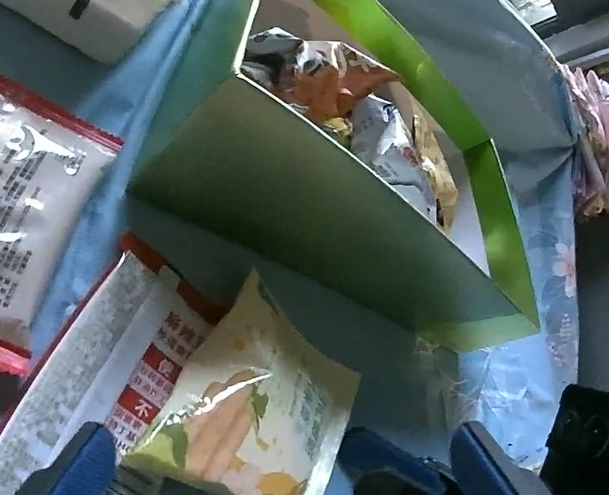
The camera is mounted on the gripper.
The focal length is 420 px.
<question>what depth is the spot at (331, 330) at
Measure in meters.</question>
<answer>It's about 0.20 meters away.</answer>
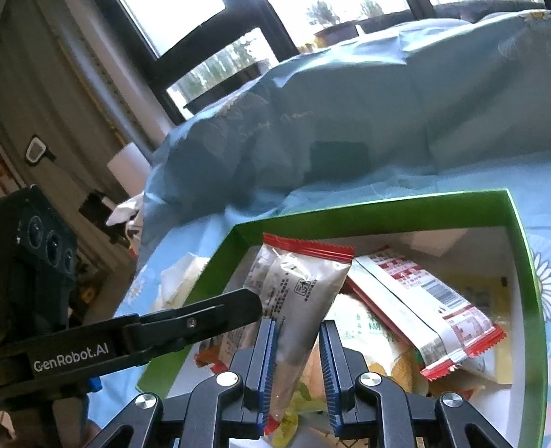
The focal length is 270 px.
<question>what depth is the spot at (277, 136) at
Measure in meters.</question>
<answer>It's about 0.46 meters away.</answer>
